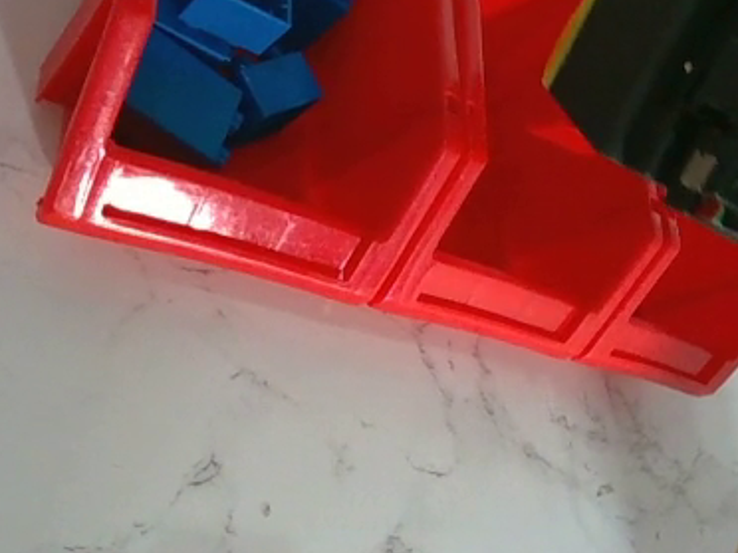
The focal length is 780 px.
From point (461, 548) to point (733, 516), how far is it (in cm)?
23.5

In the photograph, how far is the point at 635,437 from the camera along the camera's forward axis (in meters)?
0.423

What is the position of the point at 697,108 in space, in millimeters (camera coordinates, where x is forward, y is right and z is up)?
(219, 89, 46)

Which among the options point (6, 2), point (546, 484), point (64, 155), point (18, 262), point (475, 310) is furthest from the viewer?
point (546, 484)

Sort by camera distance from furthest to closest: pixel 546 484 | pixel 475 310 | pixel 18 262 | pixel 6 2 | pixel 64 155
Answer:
pixel 546 484, pixel 475 310, pixel 6 2, pixel 18 262, pixel 64 155

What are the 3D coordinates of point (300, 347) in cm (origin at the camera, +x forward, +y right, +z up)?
(29.5, -2.6, -2.7)

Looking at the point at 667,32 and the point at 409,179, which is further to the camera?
the point at 409,179

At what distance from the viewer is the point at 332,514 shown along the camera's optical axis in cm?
28.1

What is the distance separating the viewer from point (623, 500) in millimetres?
400

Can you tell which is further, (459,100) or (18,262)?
(459,100)

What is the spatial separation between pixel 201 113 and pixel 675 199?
0.485 feet

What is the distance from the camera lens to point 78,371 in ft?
0.775

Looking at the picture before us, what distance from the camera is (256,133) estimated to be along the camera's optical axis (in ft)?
0.964

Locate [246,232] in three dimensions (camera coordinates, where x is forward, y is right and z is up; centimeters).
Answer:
(24.8, -3.9, 1.4)

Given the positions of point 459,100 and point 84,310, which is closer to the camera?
point 84,310

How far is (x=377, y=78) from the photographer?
0.294 m

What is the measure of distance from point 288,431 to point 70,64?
143mm

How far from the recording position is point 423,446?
32.1cm

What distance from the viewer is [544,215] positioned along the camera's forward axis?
14.72 inches

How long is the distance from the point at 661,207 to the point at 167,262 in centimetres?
20.9

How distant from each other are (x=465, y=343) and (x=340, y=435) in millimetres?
87

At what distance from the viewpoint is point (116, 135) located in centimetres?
24.3

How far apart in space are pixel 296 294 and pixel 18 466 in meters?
0.122
